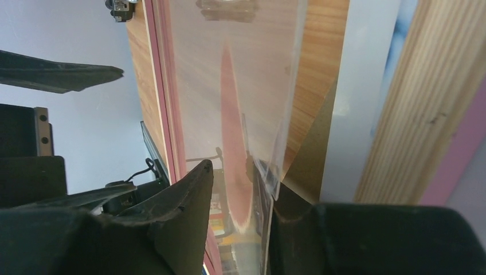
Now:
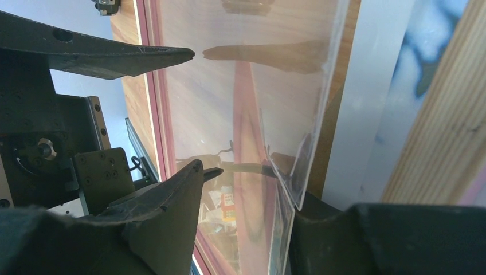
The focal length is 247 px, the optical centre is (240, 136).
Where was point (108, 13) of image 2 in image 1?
[122, 19]
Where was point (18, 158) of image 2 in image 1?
moved
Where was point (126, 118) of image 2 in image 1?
[141, 122]
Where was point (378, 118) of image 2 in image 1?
[371, 113]
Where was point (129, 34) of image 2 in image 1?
[143, 39]
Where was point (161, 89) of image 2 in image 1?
[170, 91]
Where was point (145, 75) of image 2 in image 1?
[155, 78]
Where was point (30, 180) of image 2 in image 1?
moved
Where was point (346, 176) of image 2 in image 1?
[342, 174]
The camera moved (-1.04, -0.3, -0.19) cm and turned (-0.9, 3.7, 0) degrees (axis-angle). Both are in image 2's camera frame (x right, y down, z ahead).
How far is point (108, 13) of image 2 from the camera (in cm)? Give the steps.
Match in image 1: (122, 19)
Lens distortion: small
With the camera's turn undone = (122, 19) rotated by (0.9, -3.7, 0) degrees = (101, 10)
Parallax in x = 101 - 108 = -7 px, too small to triangulate
Estimated depth ≈ 44.8 cm
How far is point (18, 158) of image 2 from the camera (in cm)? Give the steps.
Match in image 1: it moved, so can't triangulate
Estimated depth ≈ 13.4 cm
